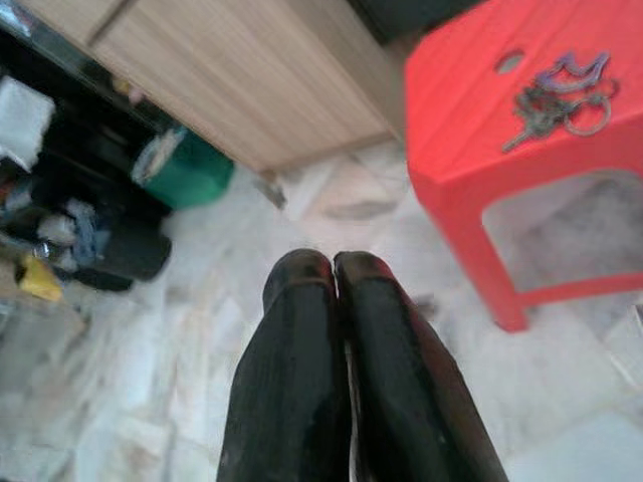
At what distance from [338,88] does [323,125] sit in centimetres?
15.5

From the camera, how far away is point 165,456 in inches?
48.67

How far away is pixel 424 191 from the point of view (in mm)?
473

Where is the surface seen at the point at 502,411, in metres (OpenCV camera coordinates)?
(0.314, 0.306, 0.701)

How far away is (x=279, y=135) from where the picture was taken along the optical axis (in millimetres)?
1203

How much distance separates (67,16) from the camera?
0.938m

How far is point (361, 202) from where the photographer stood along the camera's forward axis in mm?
1151

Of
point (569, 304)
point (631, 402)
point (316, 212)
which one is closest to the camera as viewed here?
point (631, 402)

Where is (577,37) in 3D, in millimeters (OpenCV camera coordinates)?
(258, -202, 409)

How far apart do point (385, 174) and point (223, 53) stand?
521 mm

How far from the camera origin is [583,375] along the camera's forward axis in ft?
2.140

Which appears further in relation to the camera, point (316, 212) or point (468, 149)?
point (316, 212)

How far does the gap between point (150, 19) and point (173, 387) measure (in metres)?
1.107

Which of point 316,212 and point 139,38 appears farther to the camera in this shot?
point 316,212

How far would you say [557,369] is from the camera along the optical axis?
0.678m

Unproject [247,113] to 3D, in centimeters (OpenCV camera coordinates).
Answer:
(-21.4, -34.6, 113.9)

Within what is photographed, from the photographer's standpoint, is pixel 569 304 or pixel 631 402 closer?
pixel 631 402

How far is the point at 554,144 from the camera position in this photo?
1.228 ft

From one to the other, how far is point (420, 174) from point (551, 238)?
479mm

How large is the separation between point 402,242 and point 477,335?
295 mm

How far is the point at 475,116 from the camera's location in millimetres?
446

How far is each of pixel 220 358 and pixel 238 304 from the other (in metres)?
0.177

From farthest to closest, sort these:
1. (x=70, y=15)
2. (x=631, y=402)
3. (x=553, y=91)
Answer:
(x=70, y=15) > (x=631, y=402) > (x=553, y=91)
